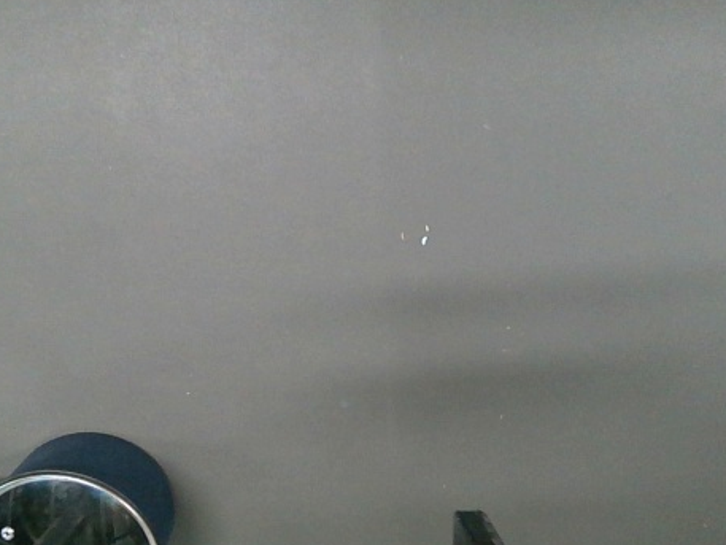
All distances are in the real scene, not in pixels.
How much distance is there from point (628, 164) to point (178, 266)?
39.1cm

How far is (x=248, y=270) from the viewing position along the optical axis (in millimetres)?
535

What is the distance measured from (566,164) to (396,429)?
10.92 inches

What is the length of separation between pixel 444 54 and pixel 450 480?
0.38 meters

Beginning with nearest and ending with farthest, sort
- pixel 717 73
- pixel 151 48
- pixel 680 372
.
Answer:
pixel 151 48, pixel 717 73, pixel 680 372

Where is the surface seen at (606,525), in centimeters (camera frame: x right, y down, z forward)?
(24.1, 25.1, 61.0)

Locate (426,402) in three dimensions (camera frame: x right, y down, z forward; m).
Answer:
(0.058, 0.122, 0.571)

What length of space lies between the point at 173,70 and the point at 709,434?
1.916 ft

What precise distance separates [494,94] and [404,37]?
3.40 inches

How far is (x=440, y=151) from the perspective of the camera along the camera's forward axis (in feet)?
1.72

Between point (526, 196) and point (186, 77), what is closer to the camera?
point (186, 77)

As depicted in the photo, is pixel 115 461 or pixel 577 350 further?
pixel 577 350

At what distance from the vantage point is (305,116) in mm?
512

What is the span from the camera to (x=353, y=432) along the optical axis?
57.3 cm

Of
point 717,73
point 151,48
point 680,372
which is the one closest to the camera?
point 151,48

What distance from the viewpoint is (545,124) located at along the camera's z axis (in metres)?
0.53

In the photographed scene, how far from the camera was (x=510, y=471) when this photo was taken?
0.59 meters

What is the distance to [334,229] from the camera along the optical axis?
0.53 meters

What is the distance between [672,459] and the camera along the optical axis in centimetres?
60.0

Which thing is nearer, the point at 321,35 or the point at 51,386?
the point at 321,35

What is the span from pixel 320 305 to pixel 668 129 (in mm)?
324

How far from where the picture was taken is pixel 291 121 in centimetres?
51.2

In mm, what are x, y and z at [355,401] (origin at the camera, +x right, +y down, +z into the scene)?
(-8, 120, 566)
